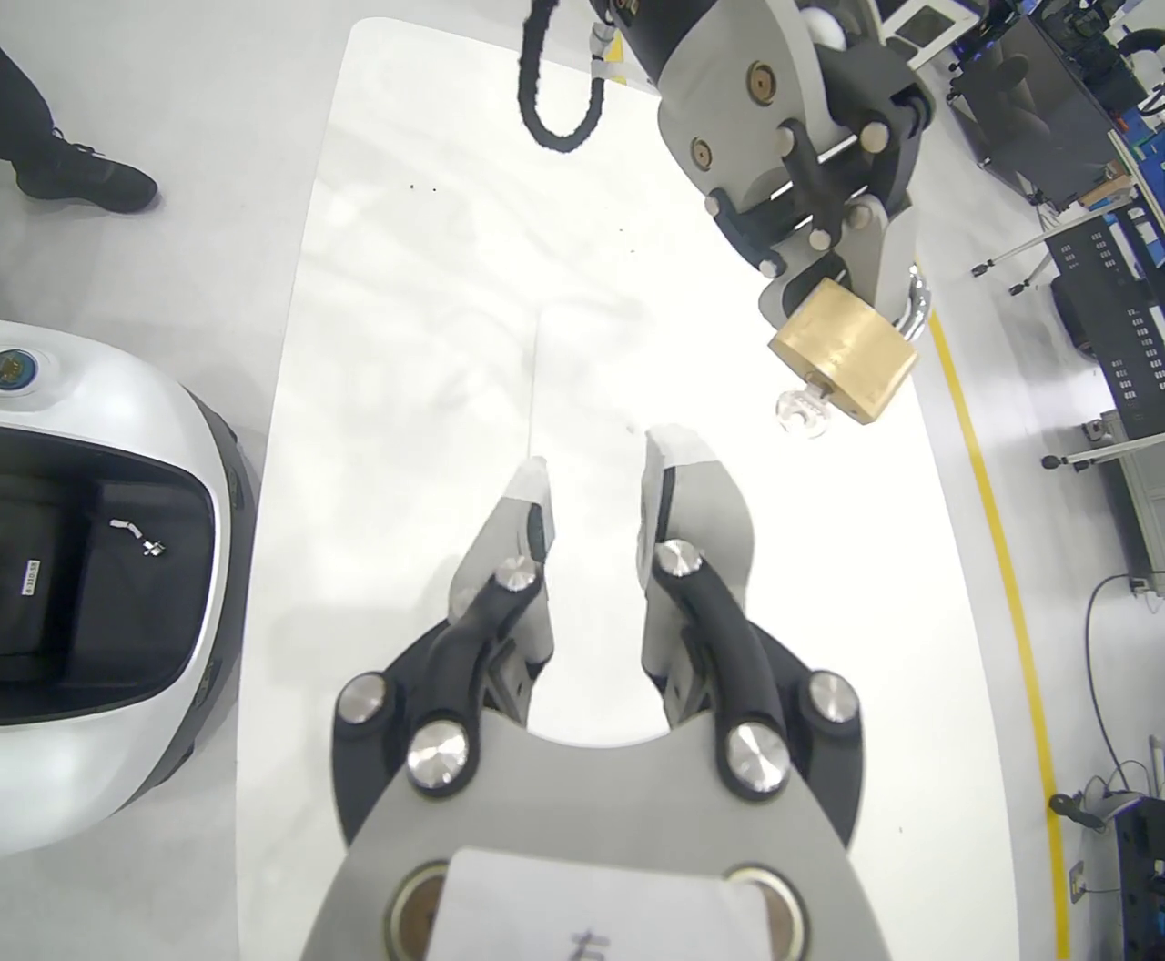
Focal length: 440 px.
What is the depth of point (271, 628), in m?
0.227
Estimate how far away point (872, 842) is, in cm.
30.5
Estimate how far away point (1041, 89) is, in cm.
270.6
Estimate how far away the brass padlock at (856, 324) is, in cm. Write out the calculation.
Actual size ≈ 4.5 cm
Edges: (812, 290), (912, 368)
Size in the image = sqrt((912 - 812)^2 + (368 - 290)^2) = 127 px
Depth = focal length * actual size / size in the image = 440 * 4.5 / 127 = 15.6 cm
